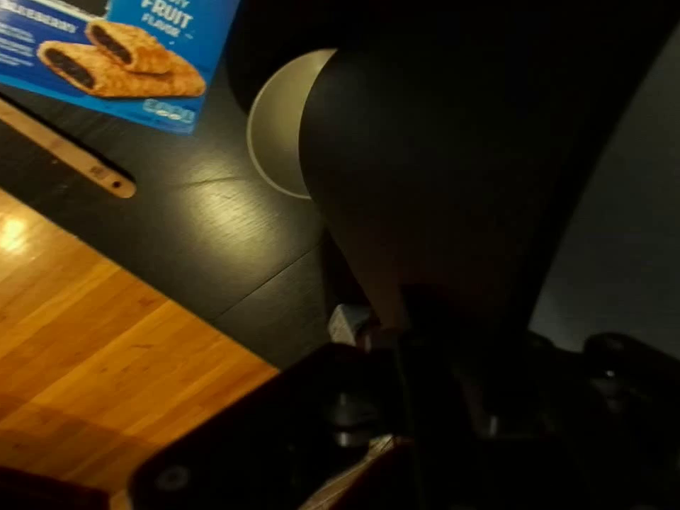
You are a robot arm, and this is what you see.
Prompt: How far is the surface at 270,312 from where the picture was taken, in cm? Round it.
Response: 77 cm

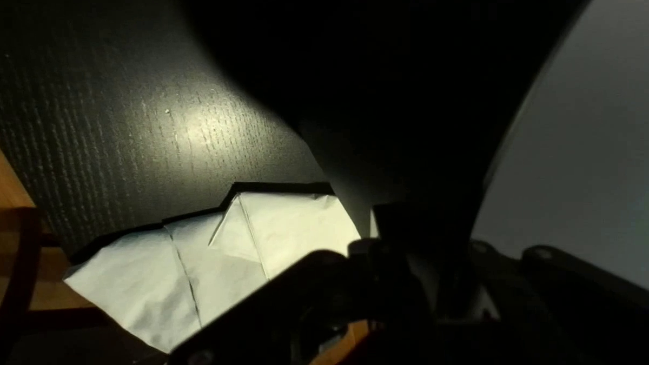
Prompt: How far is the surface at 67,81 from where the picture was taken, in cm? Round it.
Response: 30 cm

